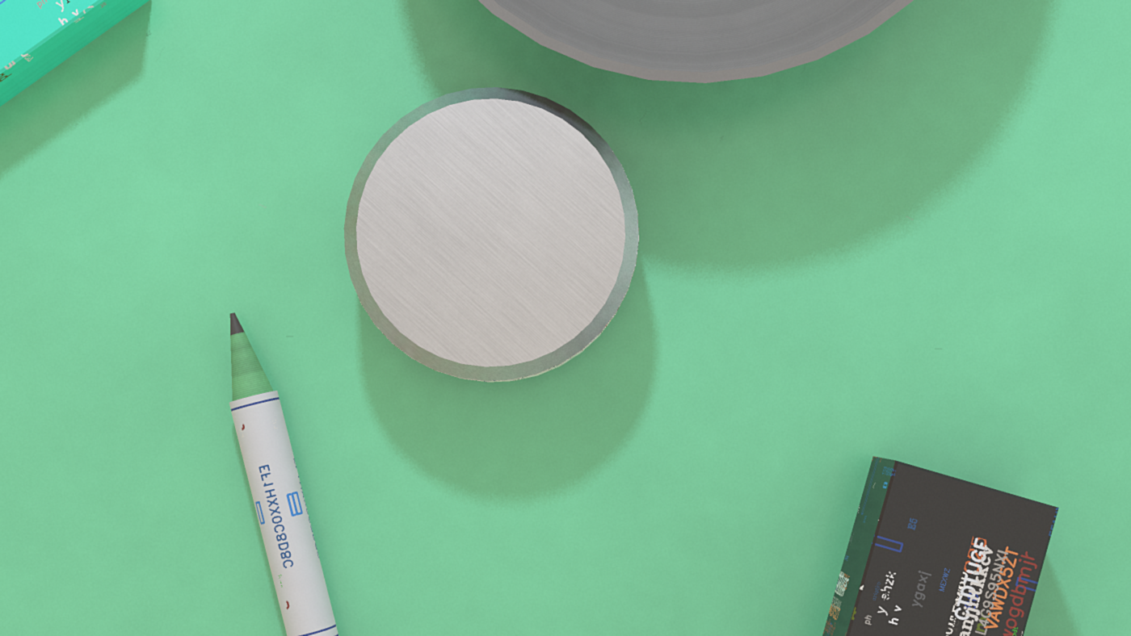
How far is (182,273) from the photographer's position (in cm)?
57.5

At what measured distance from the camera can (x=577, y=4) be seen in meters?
0.558

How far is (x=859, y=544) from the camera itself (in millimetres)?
551

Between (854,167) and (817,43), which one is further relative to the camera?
(854,167)

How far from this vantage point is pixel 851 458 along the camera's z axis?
1.877 feet

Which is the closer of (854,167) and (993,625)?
(993,625)

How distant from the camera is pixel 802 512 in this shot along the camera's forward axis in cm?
57.1

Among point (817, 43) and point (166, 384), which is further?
point (166, 384)

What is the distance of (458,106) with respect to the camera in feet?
1.777

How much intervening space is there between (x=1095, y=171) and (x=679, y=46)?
13.5cm

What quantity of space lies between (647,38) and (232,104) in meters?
0.129

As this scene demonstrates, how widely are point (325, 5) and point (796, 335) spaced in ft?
0.576

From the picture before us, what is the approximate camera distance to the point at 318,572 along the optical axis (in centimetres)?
56.0

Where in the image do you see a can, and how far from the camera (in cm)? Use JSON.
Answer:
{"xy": [491, 234], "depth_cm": 54.0}

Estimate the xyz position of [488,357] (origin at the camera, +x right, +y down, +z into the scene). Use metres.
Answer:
(-0.022, 0.011, 0.538)

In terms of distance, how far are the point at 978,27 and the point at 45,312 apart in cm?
29.8

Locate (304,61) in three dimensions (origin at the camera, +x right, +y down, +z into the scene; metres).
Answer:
(-0.080, -0.078, 0.577)

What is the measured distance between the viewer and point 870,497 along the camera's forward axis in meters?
0.555
